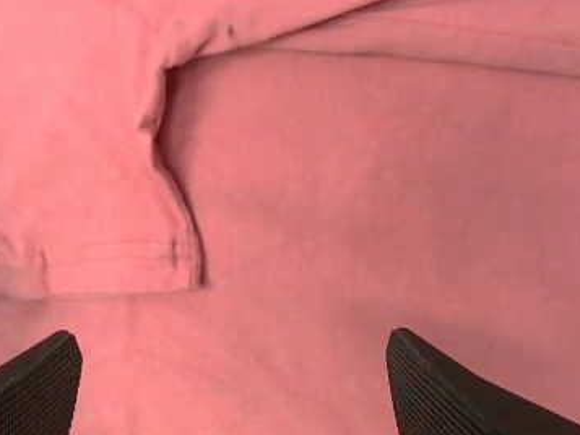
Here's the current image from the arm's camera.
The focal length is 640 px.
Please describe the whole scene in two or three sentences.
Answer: A pinkish-red fabric item, which appears to be a garment, fills nearly the entire view. A folded section with a stitched hem lies at the left, and further folds run along the top. Two dark, textured gripper fingers are visible at the lower left and lower right corners.
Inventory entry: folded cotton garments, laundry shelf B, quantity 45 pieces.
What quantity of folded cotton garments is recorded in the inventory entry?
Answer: 45 pieces
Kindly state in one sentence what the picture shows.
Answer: The picture shows a close view of pinkish-red fabric with a stitched hem and several folds, with two dark gripper fingers at the lower corners.
The sleeve hem @ (41, 265) nearer to the lens than the spot at pixel (234, 267)? (Y/N)
Answer: N
